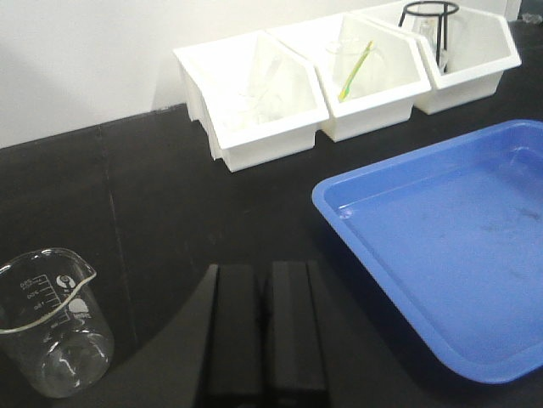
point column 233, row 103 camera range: 695 millimeters
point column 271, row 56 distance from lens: 652 millimeters
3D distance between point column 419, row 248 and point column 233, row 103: 393 millimeters
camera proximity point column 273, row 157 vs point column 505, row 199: point column 505, row 199
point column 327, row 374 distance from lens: 75 millimeters
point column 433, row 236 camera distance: 440 millimeters
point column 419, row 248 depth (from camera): 429 millimeters
